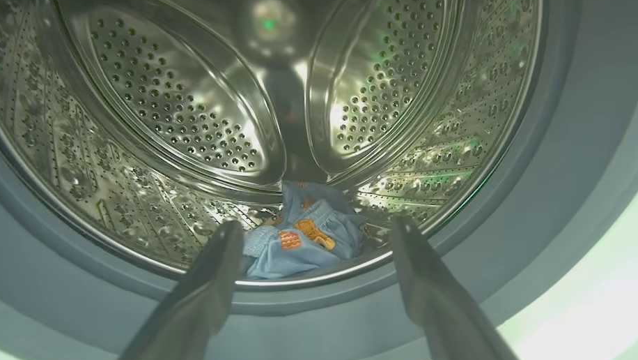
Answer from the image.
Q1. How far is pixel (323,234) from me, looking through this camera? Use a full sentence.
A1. From the viewpoint of this photo, pixel (323,234) is 317mm away.

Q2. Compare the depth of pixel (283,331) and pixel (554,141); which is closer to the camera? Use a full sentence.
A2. Looking at pixel (283,331) and pixel (554,141), what sits nearer the lens is pixel (554,141).

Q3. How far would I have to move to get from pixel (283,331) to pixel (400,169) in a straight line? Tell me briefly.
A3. Straight-line distance, pixel (283,331) to pixel (400,169): 284mm.

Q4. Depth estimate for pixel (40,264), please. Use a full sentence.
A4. Pixel (40,264) is at a depth of 166mm.

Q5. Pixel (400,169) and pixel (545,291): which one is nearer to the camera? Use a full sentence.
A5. Checking pixel (400,169) against pixel (545,291), the one with less depth is pixel (545,291).

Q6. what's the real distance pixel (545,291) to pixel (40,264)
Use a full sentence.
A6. The actual distance between pixel (545,291) and pixel (40,264) is close to 263mm.

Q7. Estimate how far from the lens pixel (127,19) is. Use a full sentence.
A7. In this image, the depth of pixel (127,19) is roughly 369mm.

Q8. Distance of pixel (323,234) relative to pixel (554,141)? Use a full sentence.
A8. The real-world distance between pixel (554,141) and pixel (323,234) is approximately 204mm.

